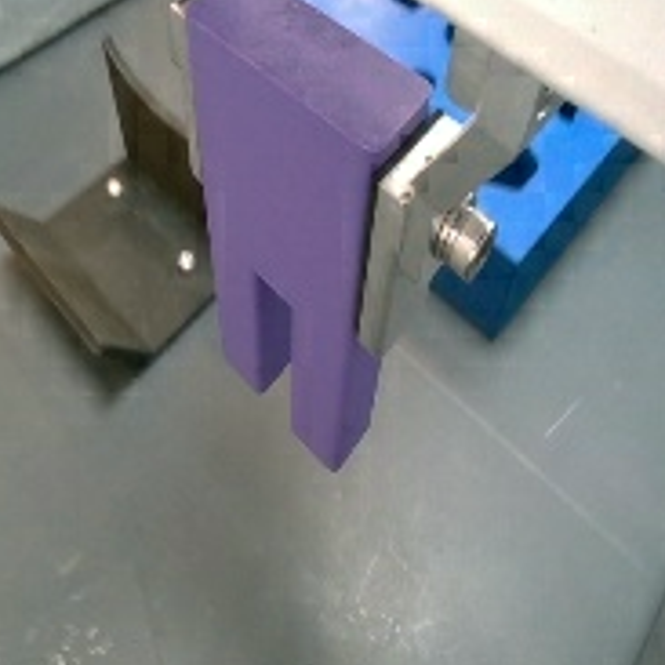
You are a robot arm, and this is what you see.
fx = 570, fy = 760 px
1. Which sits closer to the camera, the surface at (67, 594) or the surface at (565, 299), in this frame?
the surface at (67, 594)
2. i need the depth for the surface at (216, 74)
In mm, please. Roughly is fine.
125mm
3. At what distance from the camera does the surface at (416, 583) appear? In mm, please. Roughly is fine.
266mm
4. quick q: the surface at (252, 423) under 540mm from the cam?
yes
